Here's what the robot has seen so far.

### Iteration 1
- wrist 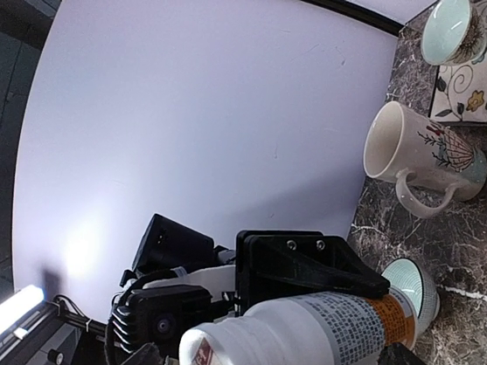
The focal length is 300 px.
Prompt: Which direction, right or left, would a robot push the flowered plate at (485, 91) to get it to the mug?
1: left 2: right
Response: 1

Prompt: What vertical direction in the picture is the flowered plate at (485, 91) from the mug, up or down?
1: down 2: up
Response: 2

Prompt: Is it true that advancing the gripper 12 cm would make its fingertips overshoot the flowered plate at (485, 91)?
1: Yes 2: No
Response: 2


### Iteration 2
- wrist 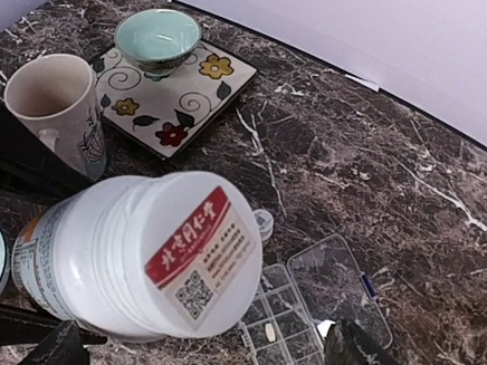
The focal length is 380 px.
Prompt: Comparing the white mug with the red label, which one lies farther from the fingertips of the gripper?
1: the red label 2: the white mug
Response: 2

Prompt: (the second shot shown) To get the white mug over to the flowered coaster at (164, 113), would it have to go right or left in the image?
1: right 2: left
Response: 1

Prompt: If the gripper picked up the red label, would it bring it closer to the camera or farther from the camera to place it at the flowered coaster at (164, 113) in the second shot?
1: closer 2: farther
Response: 2

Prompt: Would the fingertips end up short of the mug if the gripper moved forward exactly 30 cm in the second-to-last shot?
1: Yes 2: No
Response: 2

